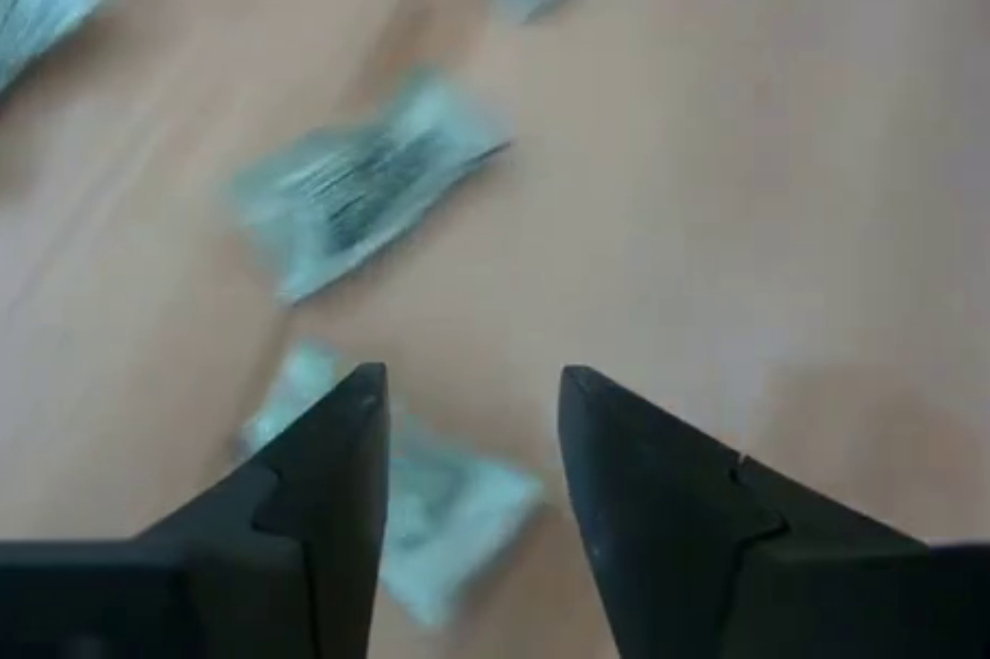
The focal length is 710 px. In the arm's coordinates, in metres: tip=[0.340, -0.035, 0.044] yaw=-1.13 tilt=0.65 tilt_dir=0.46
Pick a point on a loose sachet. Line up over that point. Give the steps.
Loose sachet: at (417, 507)
Going straight down, the gripper lands at: (463, 421)
Gap right in the image: about -0.010 m
Gap up in the image: about -0.017 m
Image right, in the arm's axes = (cos(yaw), sin(yaw)) = (cos(-1.13), sin(-1.13)) = (0.427, -0.904)
Image up, in the arm's axes = (-sin(yaw), cos(yaw)) = (0.904, 0.427)
Move = gap right * image right + gap up * image up = -0.010 * (0.427, -0.904) + (-0.017) * (0.904, 0.427) = (-0.020, 0.002) m
Target = tip + move = (0.340, -0.035) + (-0.020, 0.002) = (0.320, -0.033) m
Length of the move = sqrt((-0.020)^2 + 0.002^2) = 0.02010 m
Lined up already (within 0.02 m)? 0.02010 >= 0.02, so no
